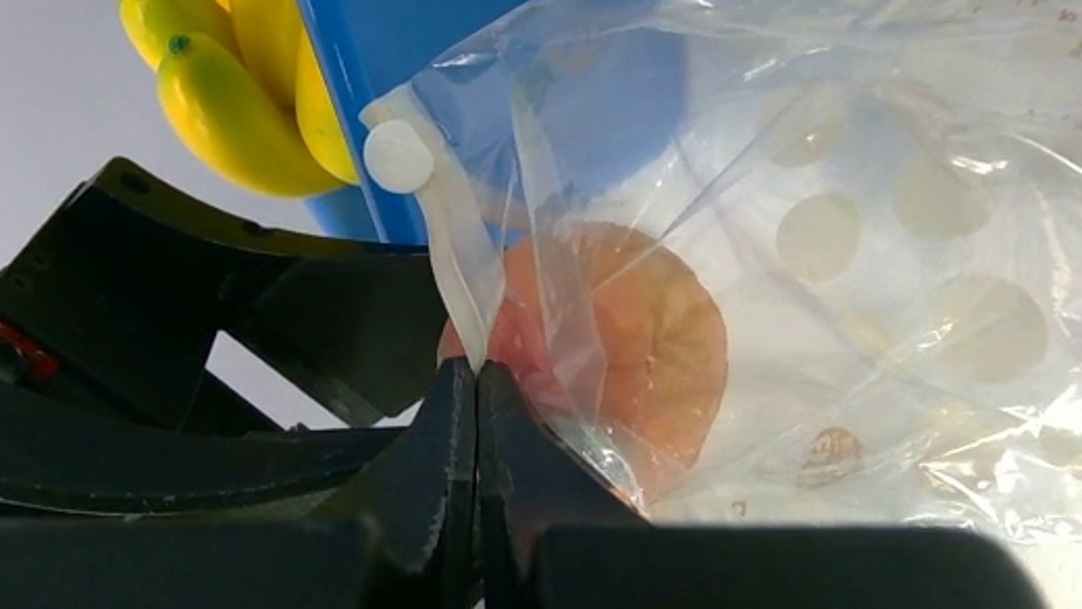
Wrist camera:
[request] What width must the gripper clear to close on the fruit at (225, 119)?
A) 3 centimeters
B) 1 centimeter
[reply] A
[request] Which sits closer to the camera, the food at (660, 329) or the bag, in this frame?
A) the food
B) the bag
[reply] A
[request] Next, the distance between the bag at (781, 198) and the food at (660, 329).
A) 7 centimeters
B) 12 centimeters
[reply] A
